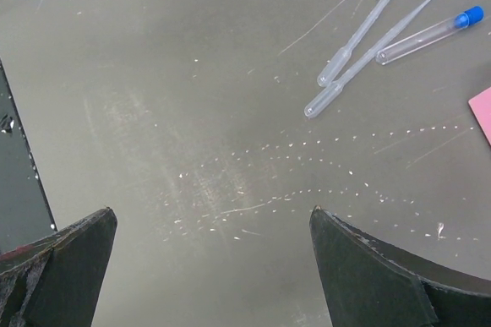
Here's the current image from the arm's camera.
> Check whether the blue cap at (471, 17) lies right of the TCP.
yes
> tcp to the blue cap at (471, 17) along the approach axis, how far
approx. 7.5 in
